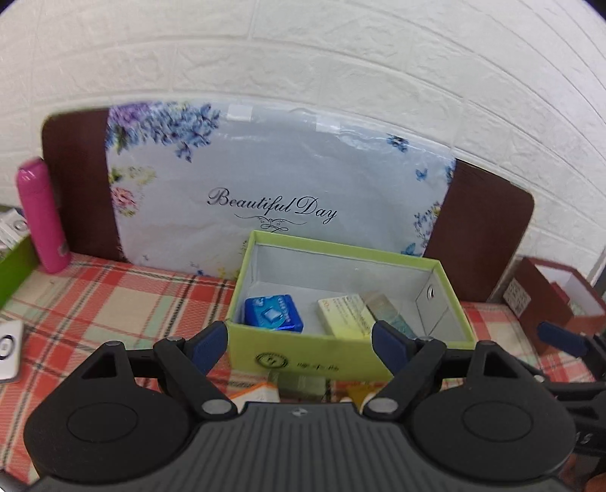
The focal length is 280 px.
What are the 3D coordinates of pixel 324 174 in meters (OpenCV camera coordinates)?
(0.032, -0.102, 0.341)

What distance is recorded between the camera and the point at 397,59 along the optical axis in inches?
10.83

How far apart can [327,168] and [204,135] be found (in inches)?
6.18

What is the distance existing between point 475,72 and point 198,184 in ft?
1.371

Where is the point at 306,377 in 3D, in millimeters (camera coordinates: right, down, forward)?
(8, 131, 282)

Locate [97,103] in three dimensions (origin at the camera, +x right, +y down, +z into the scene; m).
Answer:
(-0.290, -0.220, 0.282)

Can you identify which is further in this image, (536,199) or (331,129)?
(536,199)

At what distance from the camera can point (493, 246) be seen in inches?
15.98

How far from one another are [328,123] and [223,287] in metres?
0.270

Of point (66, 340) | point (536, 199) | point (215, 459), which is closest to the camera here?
point (215, 459)

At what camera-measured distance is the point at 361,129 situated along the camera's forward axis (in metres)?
0.315

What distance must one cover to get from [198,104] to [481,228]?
1.487 feet

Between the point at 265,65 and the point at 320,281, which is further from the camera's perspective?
the point at 320,281

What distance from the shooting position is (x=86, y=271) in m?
0.367

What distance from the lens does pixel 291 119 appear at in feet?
1.002

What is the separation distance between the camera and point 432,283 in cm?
38.6

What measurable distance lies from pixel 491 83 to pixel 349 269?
1.173 ft

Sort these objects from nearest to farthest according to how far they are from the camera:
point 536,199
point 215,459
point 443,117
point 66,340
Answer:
point 215,459 < point 66,340 < point 443,117 < point 536,199

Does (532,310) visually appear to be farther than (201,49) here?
Yes

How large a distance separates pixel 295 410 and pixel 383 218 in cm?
35.0

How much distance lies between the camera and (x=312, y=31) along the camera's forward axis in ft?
0.846

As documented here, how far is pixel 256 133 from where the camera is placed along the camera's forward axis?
1.018 ft

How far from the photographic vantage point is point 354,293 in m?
0.419
